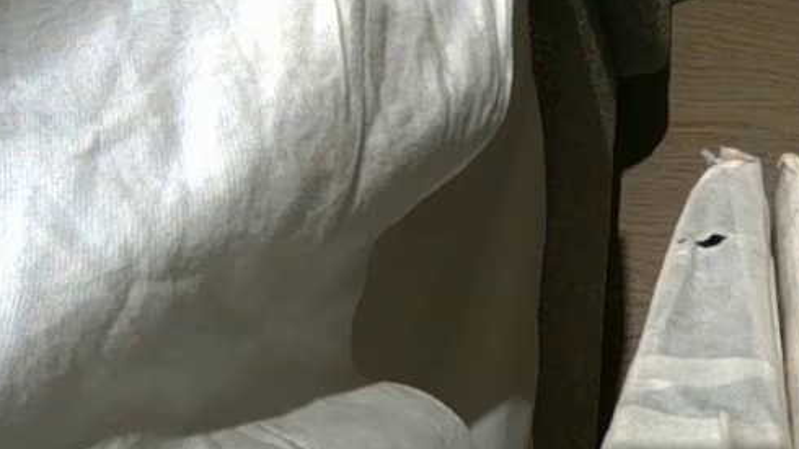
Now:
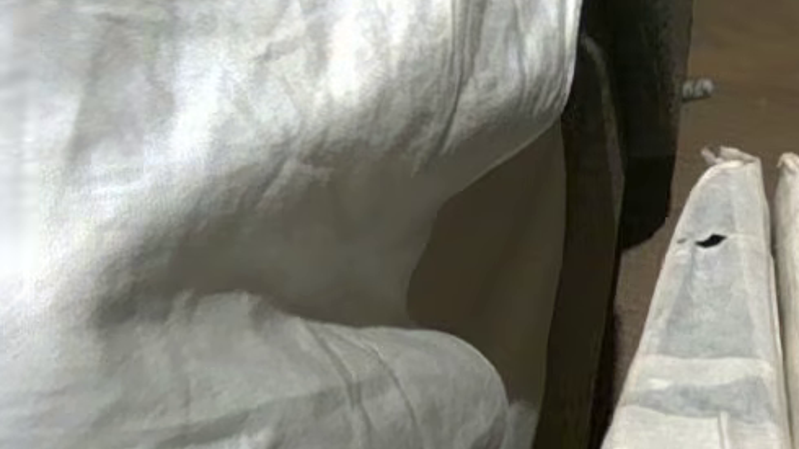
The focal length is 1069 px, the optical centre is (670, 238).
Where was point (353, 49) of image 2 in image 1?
[212, 118]
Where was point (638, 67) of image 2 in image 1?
out of view
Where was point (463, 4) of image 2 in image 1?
[357, 25]
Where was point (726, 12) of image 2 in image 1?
out of view
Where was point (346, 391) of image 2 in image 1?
out of view
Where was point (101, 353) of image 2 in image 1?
out of view
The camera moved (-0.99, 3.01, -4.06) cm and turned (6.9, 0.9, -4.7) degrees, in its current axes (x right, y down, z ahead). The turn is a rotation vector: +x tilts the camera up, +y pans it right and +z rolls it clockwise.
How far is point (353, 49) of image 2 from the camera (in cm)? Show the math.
Match in image 1: (212, 118)
Lens distortion: small
Without the rotation = (212, 118) rotated by (-6.9, -0.9, 4.7) degrees = (202, 209)
Disparity in y = 209 - 49 = 160 px
Pixels from centre = 209 - 238 = -29 px
Depth = (focal length × move down - pixels from centre × move ahead) / disparity = (1069 × 3.01 - (-29) × (-4.06)) / 160 = (3217.69 - 117.74) / 160 = 3099.95 / 160 = 19.4 cm
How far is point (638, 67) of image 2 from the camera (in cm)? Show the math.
Match in image 1: out of view, so can't triangulate
Depth by eye ≈ 57.8 cm
